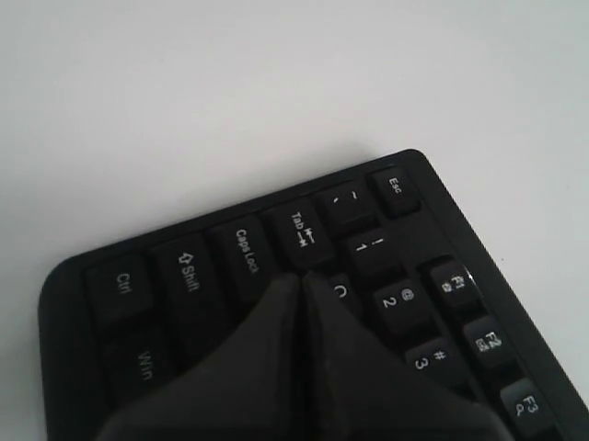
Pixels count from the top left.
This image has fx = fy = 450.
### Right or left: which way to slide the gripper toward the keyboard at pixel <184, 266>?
In the photo, the keyboard at pixel <184, 266> is found to the left of the gripper.

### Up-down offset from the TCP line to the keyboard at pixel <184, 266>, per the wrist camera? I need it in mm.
Viewed through the wrist-mounted camera, the keyboard at pixel <184, 266> is displaced vertically from the gripper's boresight by 7 millimetres up.

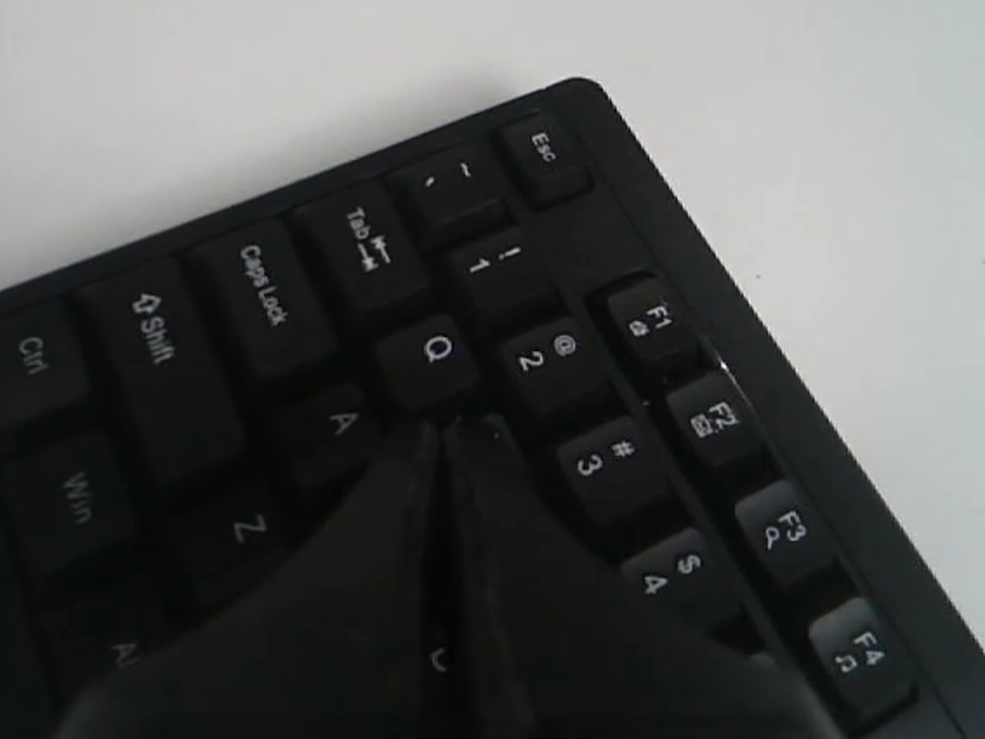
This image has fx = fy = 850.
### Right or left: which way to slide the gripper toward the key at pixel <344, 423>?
In the photo, the key at pixel <344, 423> is found to the left of the gripper.

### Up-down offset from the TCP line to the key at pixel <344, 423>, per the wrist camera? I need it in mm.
Viewed through the wrist-mounted camera, the key at pixel <344, 423> is displaced vertically from the gripper's boresight by 7 millimetres up.

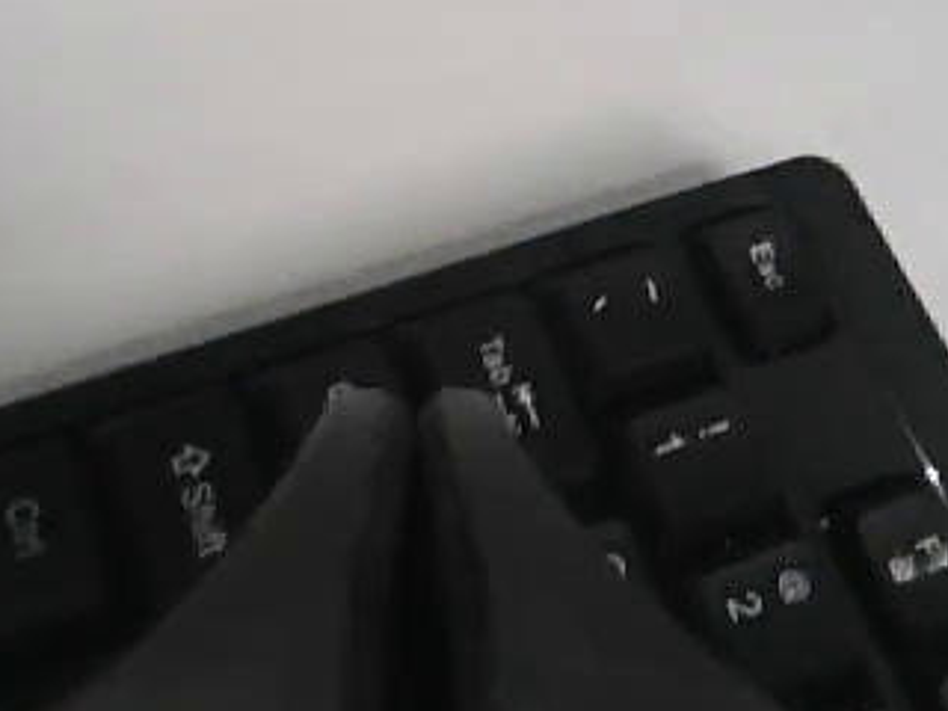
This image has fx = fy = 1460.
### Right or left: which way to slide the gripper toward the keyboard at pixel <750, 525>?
In the photo, the keyboard at pixel <750, 525> is found to the right of the gripper.

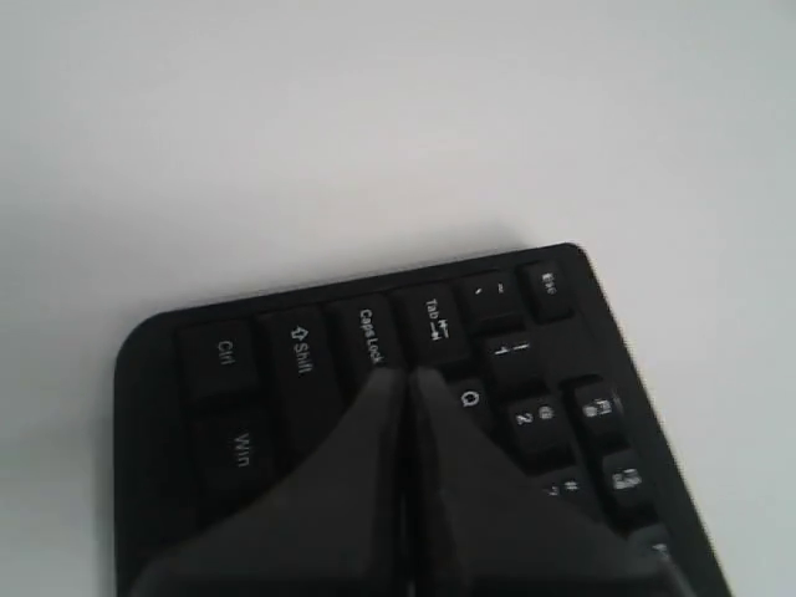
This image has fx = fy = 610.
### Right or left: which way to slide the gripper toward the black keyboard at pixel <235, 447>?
In the photo, the black keyboard at pixel <235, 447> is found to the left of the gripper.

